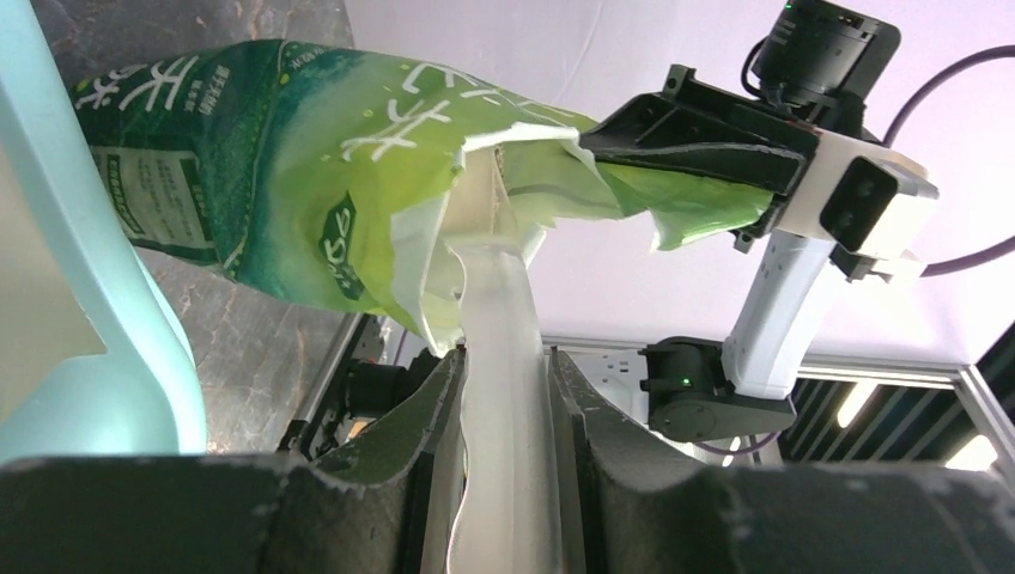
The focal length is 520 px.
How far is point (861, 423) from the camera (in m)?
3.151
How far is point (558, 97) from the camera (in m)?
0.651
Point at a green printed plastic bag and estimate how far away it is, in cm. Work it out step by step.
Position in the image: (244, 184)
Edge pixels: (365, 311), (446, 68)
Size in the image = sqrt((446 - 365)^2 + (311 - 68)^2) = 256 px
Physical size ≈ 10.0 cm
Distance = focal length * physical size / size in the image = 520 * 10.0 / 256 = 20.3 cm
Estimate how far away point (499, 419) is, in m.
0.119
